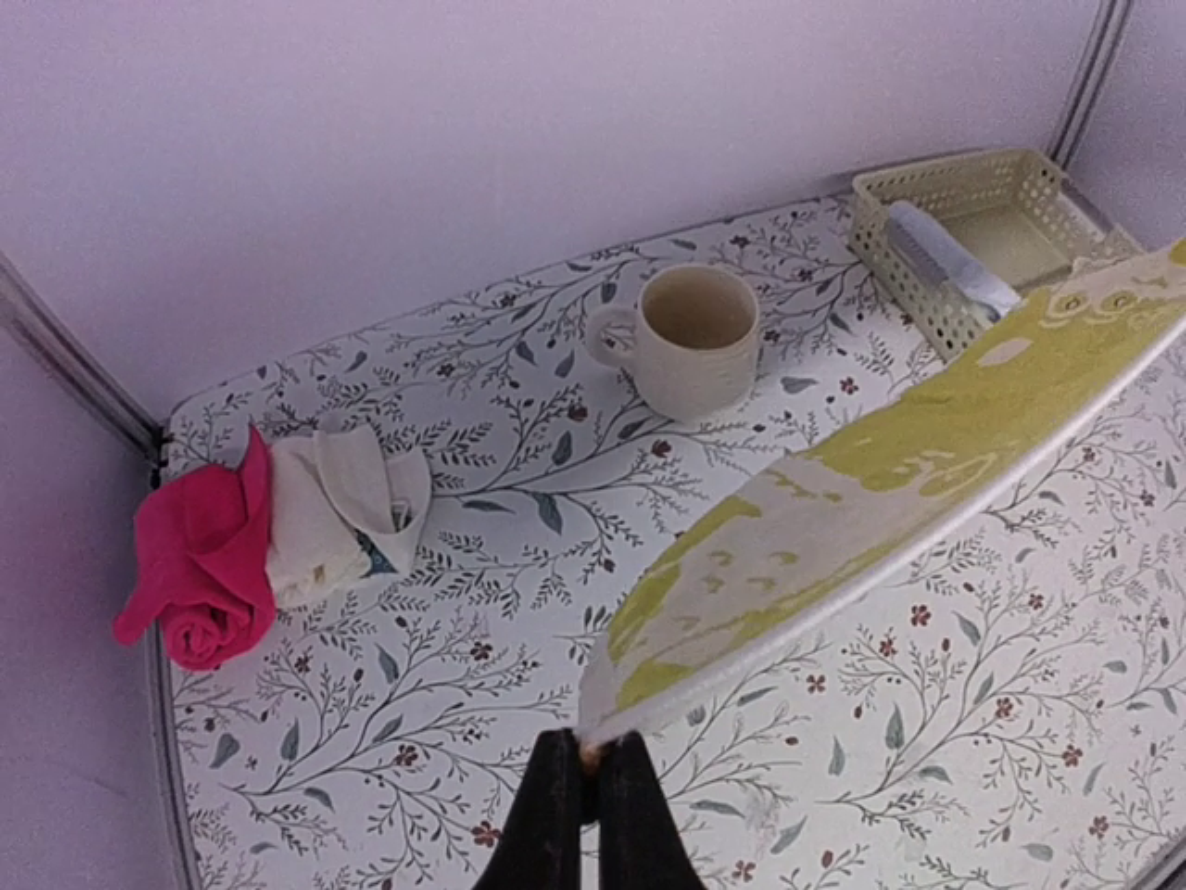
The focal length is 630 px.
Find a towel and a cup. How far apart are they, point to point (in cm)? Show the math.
Towel: at (204, 523), depth ~ 41.7 cm
Cup: at (701, 375), depth ~ 44.4 cm
Difference in the image plane ~ 38.7 cm
Depth difference = 44.4 - 41.7 = 2.7 cm
Total distance = sqrt(difference in the image plane**2 + depth difference**2) = sqrt(38.7**2 + 2.7**2) = 38.8 cm
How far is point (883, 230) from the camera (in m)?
0.52
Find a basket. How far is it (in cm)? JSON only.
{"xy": [1007, 204], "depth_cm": 61.3}
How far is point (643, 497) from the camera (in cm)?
46.4
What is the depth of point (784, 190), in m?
0.61
